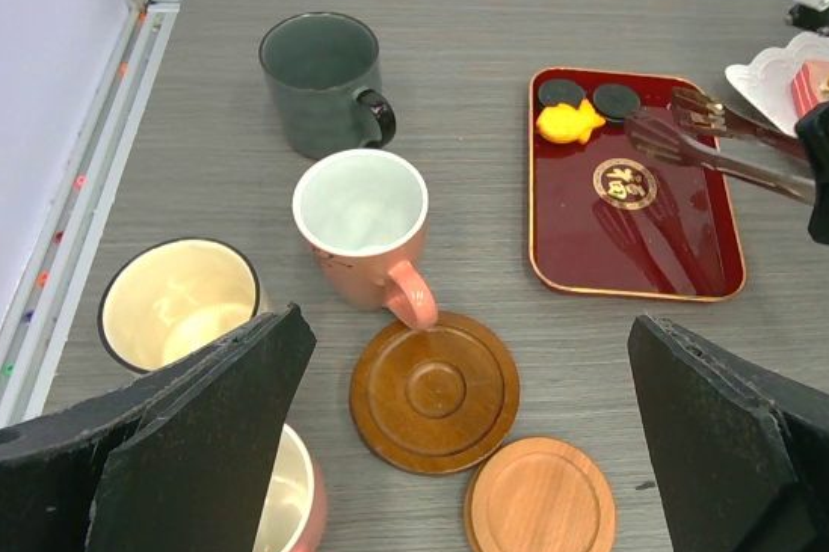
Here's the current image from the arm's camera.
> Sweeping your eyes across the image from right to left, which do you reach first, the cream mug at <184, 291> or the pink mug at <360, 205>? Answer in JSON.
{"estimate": "the pink mug"}
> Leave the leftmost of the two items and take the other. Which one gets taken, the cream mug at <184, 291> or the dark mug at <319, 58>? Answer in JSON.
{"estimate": "the dark mug"}
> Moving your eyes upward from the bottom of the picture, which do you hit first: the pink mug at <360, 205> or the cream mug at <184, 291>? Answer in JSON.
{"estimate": "the cream mug"}
